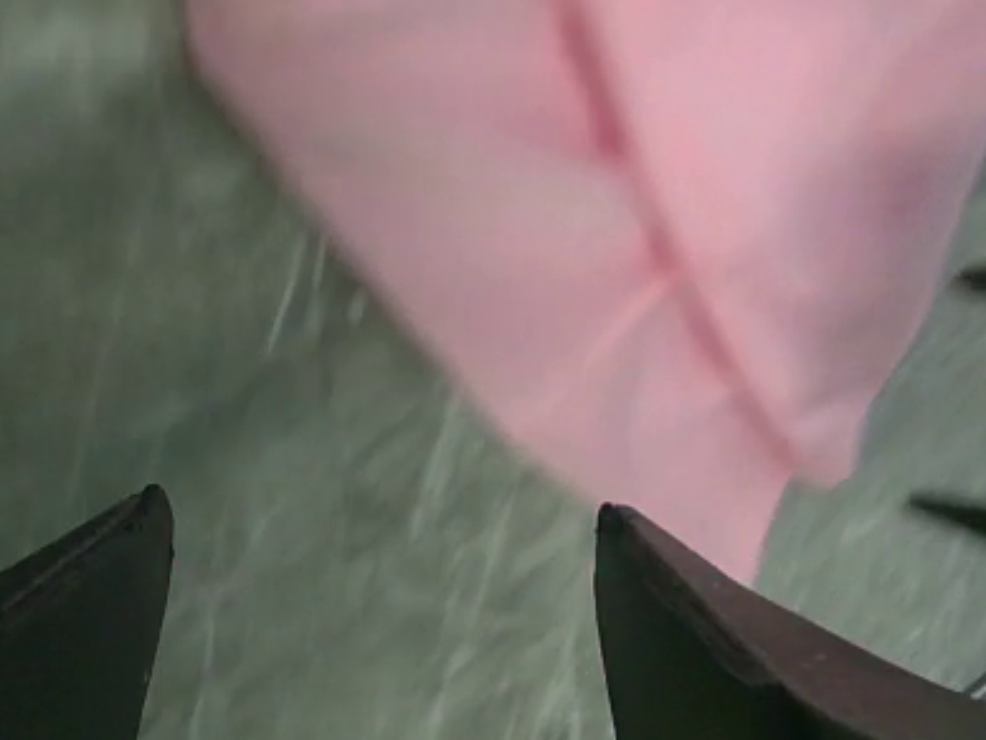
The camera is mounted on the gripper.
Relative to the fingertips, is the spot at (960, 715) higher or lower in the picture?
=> lower
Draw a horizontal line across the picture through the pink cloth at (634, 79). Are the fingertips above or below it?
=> below
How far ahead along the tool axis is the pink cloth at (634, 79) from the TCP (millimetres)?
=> 142 mm
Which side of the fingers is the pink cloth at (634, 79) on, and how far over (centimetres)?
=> 5.8 cm right
